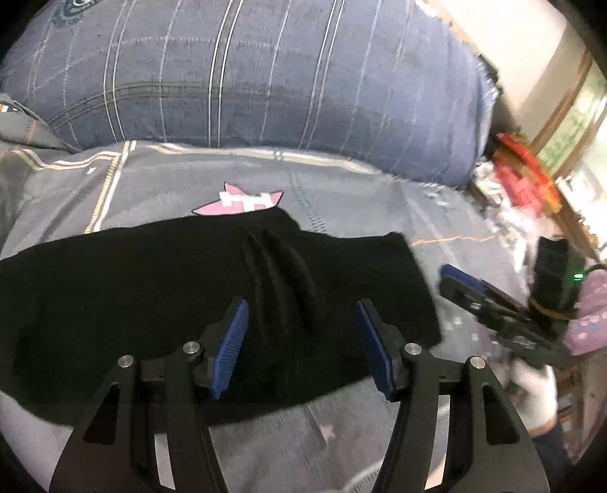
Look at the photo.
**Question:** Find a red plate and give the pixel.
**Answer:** This photo doesn't show any red plate.

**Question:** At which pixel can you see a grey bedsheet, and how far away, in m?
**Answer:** (342,197), 0.310 m

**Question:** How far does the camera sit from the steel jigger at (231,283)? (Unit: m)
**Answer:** I don't see any steel jigger in this image.

